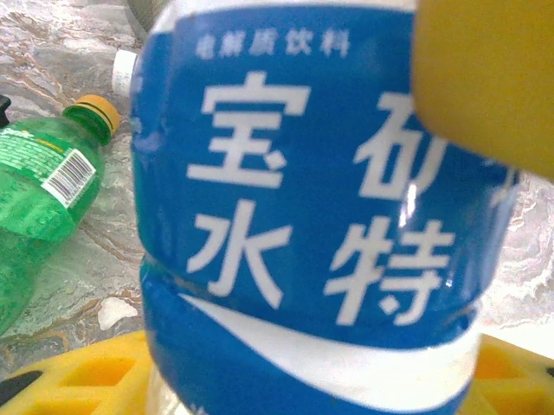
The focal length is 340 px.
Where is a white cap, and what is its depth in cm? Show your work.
Location: (124, 62)
Endpoints: (118, 94), (127, 51)
Size in the image = √((127 − 118)² + (94 − 51)²) = 44 px
True size ≈ 3.0 cm
Distance from the camera = focal length × true size ÷ size in the image = 340 × 3.0 ÷ 44 = 23.2 cm
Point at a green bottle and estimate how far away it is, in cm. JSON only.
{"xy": [50, 156], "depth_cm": 17.3}
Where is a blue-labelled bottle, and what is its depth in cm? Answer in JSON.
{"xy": [322, 237], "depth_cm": 4.8}
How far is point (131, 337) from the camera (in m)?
0.08
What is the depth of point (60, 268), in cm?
20.5
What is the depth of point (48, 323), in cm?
19.2
